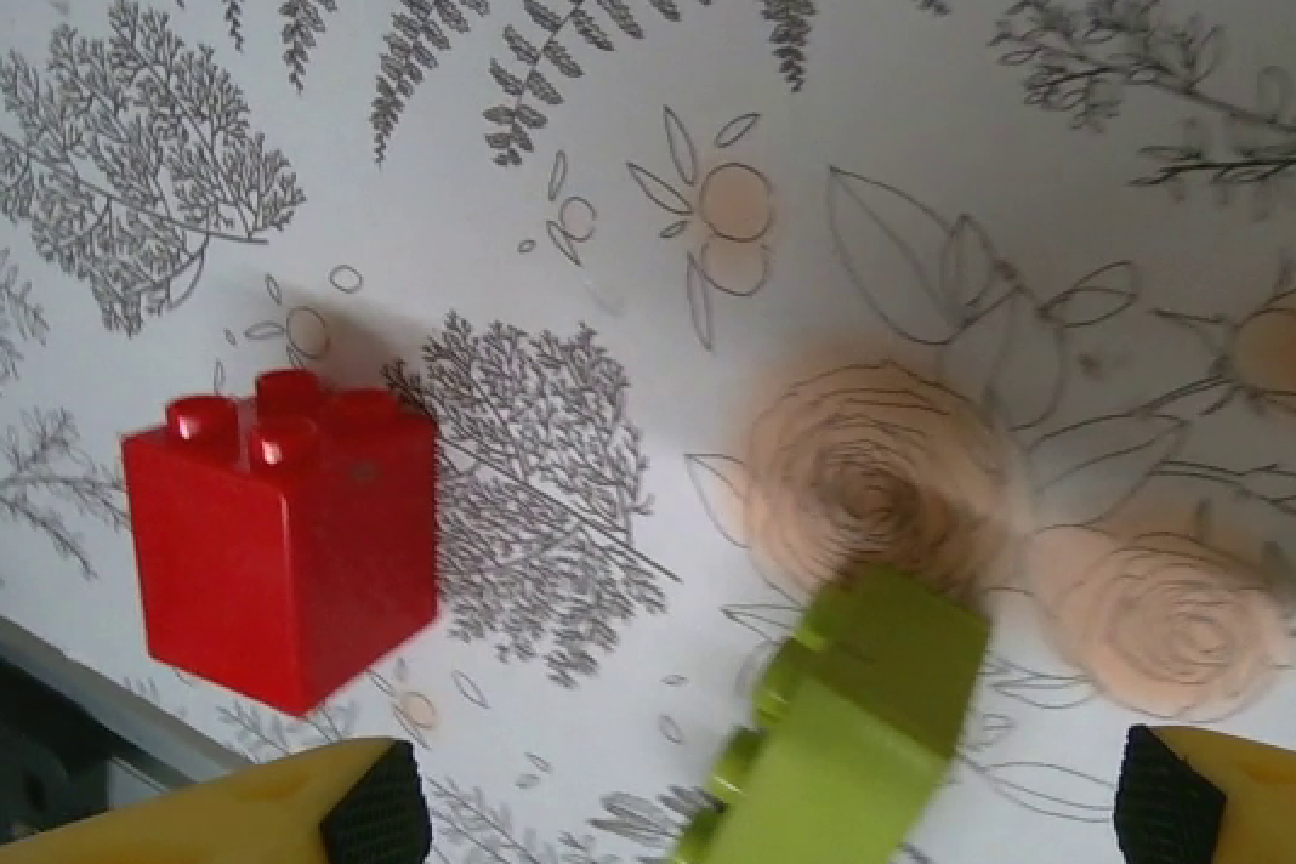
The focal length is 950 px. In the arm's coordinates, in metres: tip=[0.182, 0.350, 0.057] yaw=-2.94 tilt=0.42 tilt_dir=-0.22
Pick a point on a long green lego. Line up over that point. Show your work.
Long green lego: pixel (826, 792)
Going straight down, the gripper lands at: (822, 693)
Offset right in the picture ≈ 0.001 m
Offset up in the picture ≈ -0.011 m
Picture right, in the arm's axes = (cos(yaw), sin(yaw)) = (cos(-2.94), sin(-2.94)) = (-0.980, -0.200)
Picture up, in the arm's axes = (-sin(yaw), cos(yaw)) = (0.200, -0.980)
Move = offset right × picture right + offset up × picture up = 0.001 × (-0.980, -0.200) + (-0.011) × (0.200, -0.980) = (-0.003, 0.011) m
New position = tip + move = (0.182, 0.350) + (-0.003, 0.011) = (0.179, 0.361) m
Length of the move = √((-0.003)² + 0.011²) = 0.011 m
Lined up before the move (within 0.02 m)? 0.011 < 0.02, so yes
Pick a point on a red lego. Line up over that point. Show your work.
Red lego: pixel (287, 540)
Going straight down, the gripper lands at: (822, 693)
Offset right in the picture ≈ -0.077 m
Offset up in the picture ≈ 0.010 m
Picture right, in the arm's axes = (cos(yaw), sin(yaw)) = (cos(-2.94), sin(-2.94)) = (-0.980, -0.200)
Picture up, in the arm's axes = (-sin(yaw), cos(yaw)) = (0.200, -0.980)
Move = offset right × picture right + offset up × picture up = -0.077 × (-0.980, -0.200) + 0.010 × (0.200, -0.980) = (0.077, 0.006) m
New position = tip + move = (0.182, 0.350) + (0.077, 0.006) = (0.259, 0.356) m
Length of the move = √(0.077² + 0.006²) = 0.077 m
Lined up before the move (within 0.02 m)? 0.077 ≥ 0.02, so no
